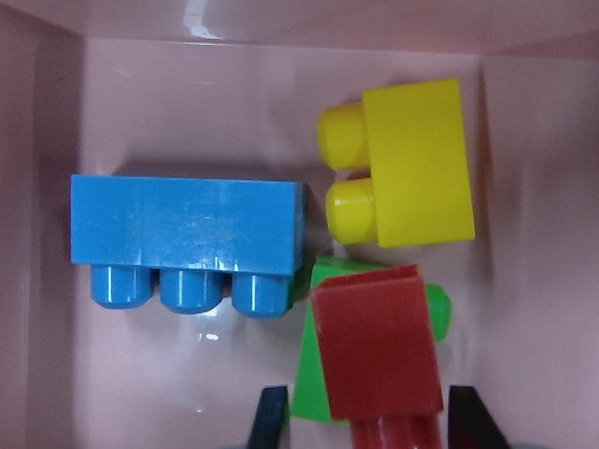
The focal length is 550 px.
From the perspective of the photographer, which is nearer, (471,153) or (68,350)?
(471,153)

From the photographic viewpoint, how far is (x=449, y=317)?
226mm

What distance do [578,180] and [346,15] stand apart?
0.124 meters

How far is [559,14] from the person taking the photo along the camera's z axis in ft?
0.614

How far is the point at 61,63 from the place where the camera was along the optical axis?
0.878 ft

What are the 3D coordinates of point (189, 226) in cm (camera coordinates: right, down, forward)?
(-4.5, 0.1, 22.7)

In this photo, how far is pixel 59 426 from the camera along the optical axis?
0.926 feet

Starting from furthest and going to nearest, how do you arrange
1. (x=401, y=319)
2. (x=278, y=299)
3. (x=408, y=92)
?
1. (x=278, y=299)
2. (x=408, y=92)
3. (x=401, y=319)

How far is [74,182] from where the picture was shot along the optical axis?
0.233 meters

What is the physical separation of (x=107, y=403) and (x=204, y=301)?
8.9 cm

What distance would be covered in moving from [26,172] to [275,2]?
0.153m

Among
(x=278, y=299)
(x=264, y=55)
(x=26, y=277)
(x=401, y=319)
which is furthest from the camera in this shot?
(x=26, y=277)

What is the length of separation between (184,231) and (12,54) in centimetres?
12.1

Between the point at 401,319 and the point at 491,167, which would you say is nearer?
the point at 401,319

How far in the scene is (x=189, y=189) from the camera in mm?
226

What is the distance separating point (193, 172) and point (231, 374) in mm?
98

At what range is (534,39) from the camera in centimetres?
21.3

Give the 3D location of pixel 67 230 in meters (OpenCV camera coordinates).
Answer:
(-0.113, 0.003, 0.274)

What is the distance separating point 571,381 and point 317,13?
19.4cm

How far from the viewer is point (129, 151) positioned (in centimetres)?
26.6

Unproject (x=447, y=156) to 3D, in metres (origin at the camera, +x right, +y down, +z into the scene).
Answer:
(0.057, -0.026, 0.209)

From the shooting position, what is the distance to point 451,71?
24.1 cm
